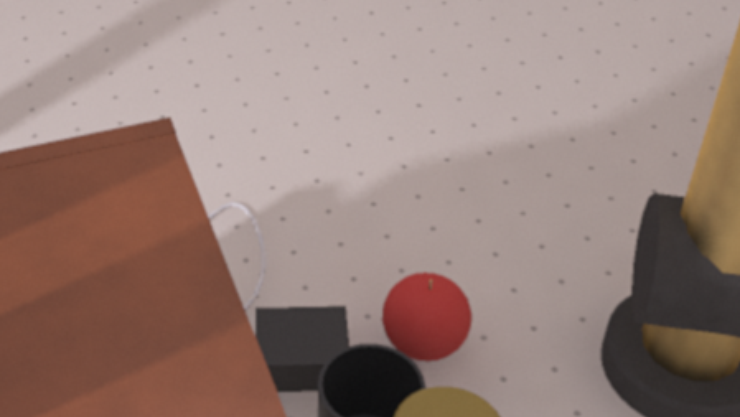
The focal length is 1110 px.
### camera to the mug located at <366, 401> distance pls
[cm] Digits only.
90.6

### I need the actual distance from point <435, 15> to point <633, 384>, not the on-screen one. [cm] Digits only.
58.0

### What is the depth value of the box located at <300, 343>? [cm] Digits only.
92.6

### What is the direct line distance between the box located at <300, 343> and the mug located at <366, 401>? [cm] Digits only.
7.2

